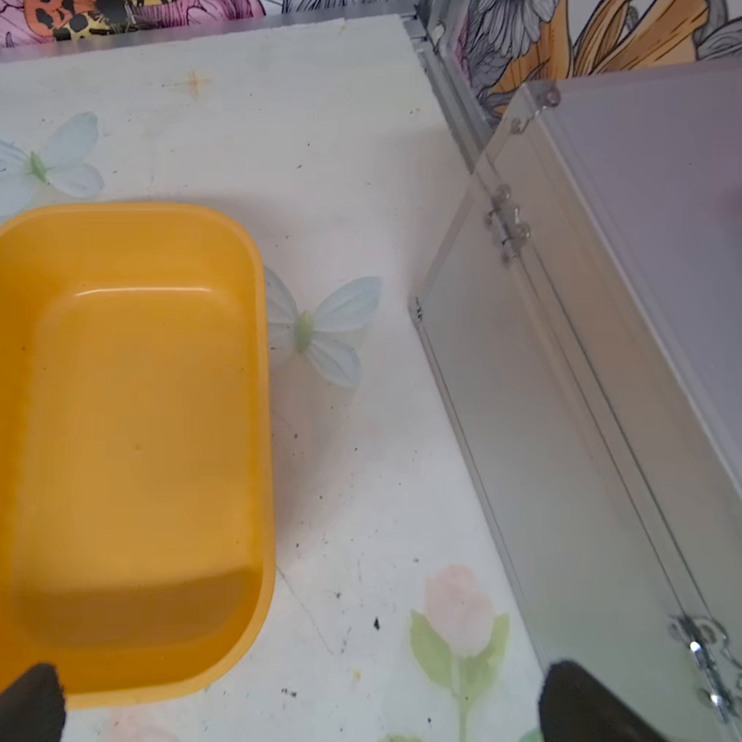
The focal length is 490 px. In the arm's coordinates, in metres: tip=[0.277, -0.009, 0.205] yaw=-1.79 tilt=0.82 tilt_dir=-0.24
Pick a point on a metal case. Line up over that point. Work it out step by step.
Metal case: at (677, 401)
Where the gripper would land: (289, 632)
Gap right in the image: about 0.128 m
Gap up in the image: about 0.071 m
Image right, in the arm's axes = (cos(yaw), sin(yaw)) = (cos(-1.79), sin(-1.79)) = (-0.217, -0.976)
Image up, in the arm's axes = (-sin(yaw), cos(yaw)) = (0.976, -0.217)
Move = gap right * image right + gap up * image up = 0.128 * (-0.217, -0.976) + 0.071 * (0.976, -0.217) = (0.042, -0.140) m
Target = tip + move = (0.277, -0.009) + (0.042, -0.140) = (0.319, -0.149) m
Distance to move = sqrt(0.042^2 + (-0.140)^2) = 0.146 m
Lined up before moving (within 0.02 m)? 0.146 >= 0.02, so no
